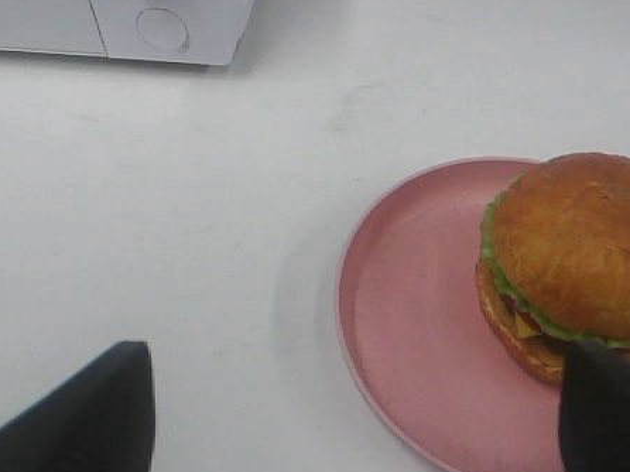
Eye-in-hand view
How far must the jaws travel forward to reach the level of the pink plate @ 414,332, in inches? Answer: 9.6 inches
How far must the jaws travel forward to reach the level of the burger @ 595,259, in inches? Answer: 7.6 inches
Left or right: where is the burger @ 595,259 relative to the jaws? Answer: right
